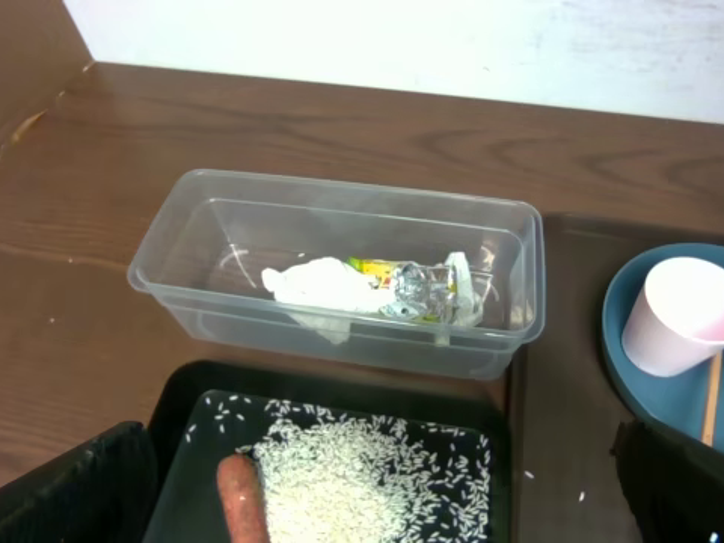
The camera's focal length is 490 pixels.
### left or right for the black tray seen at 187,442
left

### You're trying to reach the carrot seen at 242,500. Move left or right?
left

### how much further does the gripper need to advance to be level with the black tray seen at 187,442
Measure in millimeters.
222 mm

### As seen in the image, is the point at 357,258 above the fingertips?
yes

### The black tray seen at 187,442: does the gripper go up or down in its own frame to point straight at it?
down

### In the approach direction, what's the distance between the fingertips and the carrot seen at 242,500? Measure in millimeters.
167 mm

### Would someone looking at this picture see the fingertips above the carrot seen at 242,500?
yes

